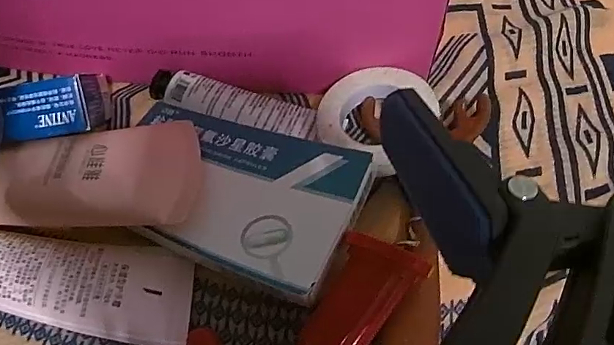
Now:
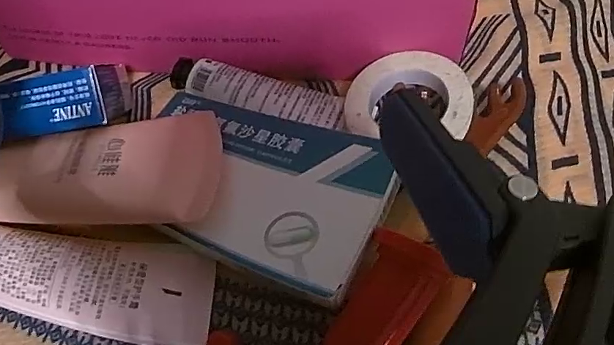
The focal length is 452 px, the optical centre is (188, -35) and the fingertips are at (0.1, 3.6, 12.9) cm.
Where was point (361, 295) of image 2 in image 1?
[333, 294]
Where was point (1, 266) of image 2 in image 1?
out of view
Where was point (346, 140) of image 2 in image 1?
[318, 149]
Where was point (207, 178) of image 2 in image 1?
[189, 183]
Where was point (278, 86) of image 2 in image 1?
[254, 98]
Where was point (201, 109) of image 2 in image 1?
[180, 118]
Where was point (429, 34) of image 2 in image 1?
[398, 52]
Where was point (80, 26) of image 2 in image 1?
[64, 36]
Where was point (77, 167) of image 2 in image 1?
[62, 171]
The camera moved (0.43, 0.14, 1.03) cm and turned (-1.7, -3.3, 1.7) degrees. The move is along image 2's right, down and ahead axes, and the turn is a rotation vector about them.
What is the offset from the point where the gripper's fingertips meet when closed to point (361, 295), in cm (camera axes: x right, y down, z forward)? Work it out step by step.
Same point in image 1: (333, 294)
Lens distortion: too large to triangulate
Depth ≈ 10.5 cm
Right of the camera ≈ 5.4 cm
Down from the camera ≈ 10.3 cm
Offset = (right, down, depth) - fingertips = (5.4, 10.3, 10.5) - (0.1, 3.6, 12.9) = (5.3, 6.7, -2.4) cm
Between the fingers? no
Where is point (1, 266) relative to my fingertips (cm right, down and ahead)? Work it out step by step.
Same point in image 1: out of view, so can't triangulate
Depth ≈ 14.1 cm
Right of the camera ≈ -7.6 cm
Down from the camera ≈ 12.2 cm
Offset = (right, down, depth) - fingertips = (-7.6, 12.2, 14.1) - (0.1, 3.6, 12.9) = (-7.7, 8.6, 1.2) cm
Between the fingers? no
